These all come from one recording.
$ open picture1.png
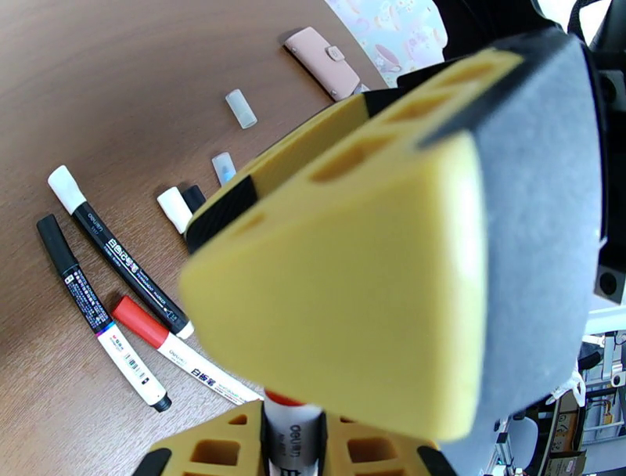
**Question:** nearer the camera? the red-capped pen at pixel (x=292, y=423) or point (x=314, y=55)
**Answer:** the red-capped pen at pixel (x=292, y=423)

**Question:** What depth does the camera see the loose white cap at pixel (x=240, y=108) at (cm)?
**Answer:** 27.5 centimetres

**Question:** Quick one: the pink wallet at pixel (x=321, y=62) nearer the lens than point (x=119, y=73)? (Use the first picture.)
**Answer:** no

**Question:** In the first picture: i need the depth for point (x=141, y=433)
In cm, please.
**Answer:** 17.6 centimetres

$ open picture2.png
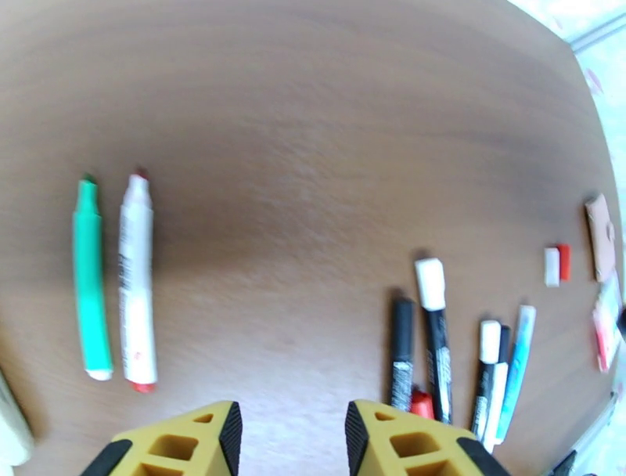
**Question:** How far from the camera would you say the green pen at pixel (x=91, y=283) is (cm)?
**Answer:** 16.1 centimetres

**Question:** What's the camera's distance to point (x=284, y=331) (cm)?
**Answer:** 19.7 centimetres

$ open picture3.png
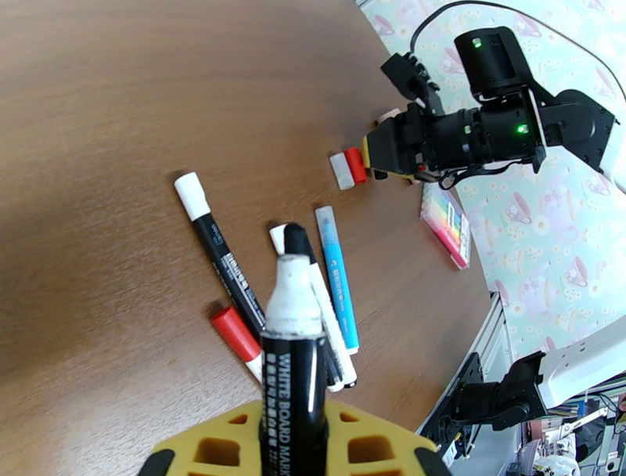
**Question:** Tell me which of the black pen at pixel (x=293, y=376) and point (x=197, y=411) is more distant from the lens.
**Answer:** point (x=197, y=411)

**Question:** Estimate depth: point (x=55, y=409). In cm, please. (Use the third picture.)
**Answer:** 13.5 centimetres

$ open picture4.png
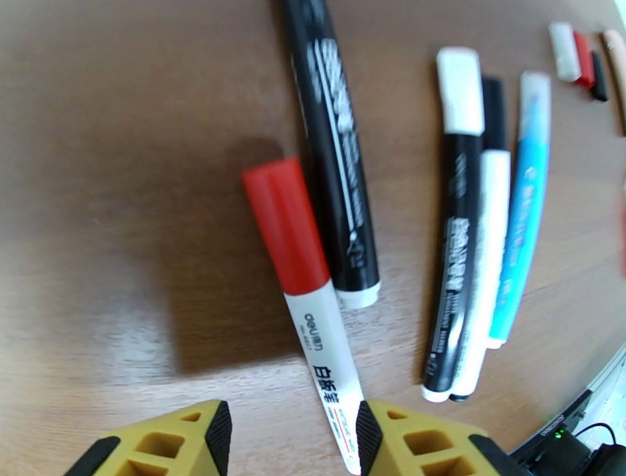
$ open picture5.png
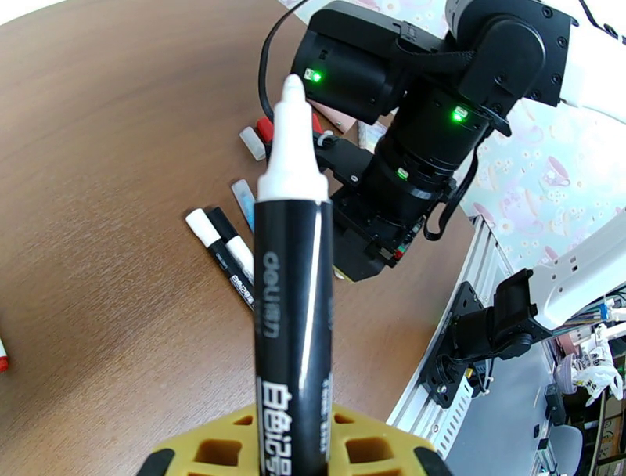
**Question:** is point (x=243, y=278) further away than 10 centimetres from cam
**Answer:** yes

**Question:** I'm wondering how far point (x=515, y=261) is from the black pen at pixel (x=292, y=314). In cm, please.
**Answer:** 70.6 centimetres

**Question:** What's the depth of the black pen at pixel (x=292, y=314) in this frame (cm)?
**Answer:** 5.2 centimetres

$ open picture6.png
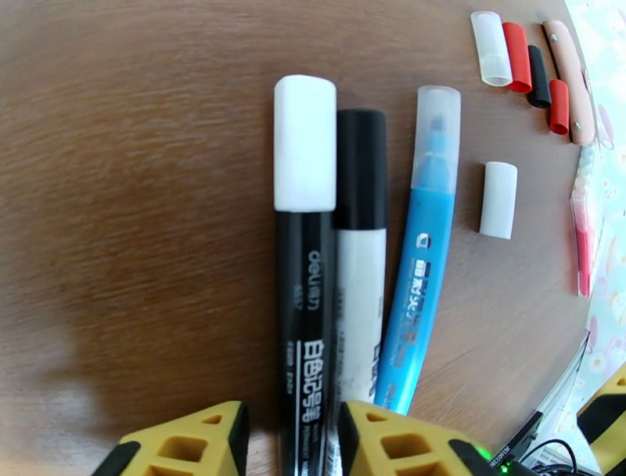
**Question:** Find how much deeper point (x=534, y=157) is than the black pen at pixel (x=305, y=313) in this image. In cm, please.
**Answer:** 6.6 centimetres

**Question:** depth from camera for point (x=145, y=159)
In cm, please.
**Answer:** 6.9 centimetres

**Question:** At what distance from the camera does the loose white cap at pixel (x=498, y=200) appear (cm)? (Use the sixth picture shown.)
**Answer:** 11.4 centimetres

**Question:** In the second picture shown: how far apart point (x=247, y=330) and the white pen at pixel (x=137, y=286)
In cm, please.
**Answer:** 7.0 centimetres

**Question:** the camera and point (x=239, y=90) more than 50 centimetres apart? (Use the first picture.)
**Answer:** no

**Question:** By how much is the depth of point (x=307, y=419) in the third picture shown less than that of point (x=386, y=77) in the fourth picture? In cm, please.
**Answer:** 3.4 centimetres

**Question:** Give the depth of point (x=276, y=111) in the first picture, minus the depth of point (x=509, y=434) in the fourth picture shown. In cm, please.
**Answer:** 13.1 centimetres

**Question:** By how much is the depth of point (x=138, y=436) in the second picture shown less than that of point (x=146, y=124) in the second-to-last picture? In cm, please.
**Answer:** 21.8 centimetres

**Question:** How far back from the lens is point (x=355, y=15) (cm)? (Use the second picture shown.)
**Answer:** 22.6 centimetres

